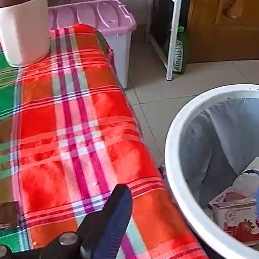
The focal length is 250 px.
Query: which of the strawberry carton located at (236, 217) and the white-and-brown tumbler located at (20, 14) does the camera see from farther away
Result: The white-and-brown tumbler
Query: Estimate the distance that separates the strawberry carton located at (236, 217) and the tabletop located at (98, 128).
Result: 17.2 cm
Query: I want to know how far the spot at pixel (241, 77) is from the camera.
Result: 119.9 cm
